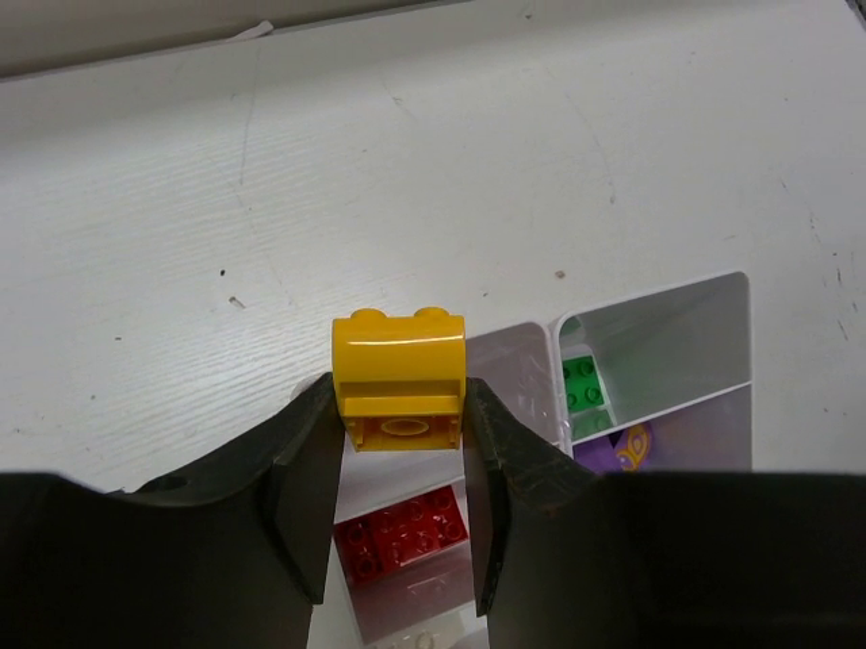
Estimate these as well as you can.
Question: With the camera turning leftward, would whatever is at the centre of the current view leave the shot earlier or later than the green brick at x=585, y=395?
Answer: Later

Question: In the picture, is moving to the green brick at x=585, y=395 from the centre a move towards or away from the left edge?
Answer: Away from

